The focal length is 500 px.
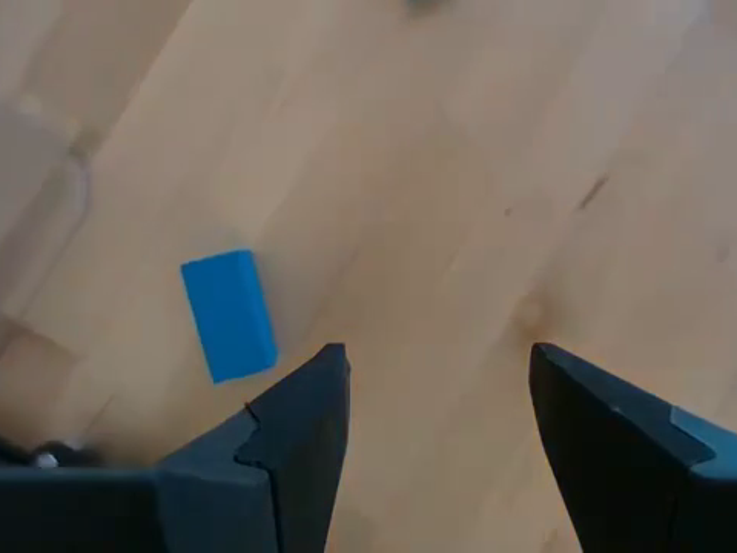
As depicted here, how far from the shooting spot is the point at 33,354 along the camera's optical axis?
0.26 meters

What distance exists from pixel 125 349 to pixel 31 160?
4.18 inches

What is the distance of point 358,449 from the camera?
284 mm

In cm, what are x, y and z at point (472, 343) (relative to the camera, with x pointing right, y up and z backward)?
(6.0, -3.9, -28.6)

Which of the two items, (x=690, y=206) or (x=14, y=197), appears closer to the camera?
(x=14, y=197)

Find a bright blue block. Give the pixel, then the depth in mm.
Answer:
[228, 314], 246 mm

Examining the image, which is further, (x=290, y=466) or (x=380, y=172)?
(x=380, y=172)

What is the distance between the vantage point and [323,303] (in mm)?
276

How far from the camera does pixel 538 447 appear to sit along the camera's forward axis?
0.29 m

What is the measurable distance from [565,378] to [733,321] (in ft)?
0.95

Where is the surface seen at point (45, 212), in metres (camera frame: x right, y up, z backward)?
(-0.165, 0.033, -0.259)

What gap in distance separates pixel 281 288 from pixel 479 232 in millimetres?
115

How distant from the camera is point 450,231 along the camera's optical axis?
11.01 inches

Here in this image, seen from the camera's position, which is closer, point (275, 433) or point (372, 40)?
point (275, 433)

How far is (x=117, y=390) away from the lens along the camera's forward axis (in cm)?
26.9

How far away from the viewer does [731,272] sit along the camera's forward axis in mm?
297

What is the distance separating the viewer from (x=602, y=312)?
29.2 cm

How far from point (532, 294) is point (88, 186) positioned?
0.25 meters
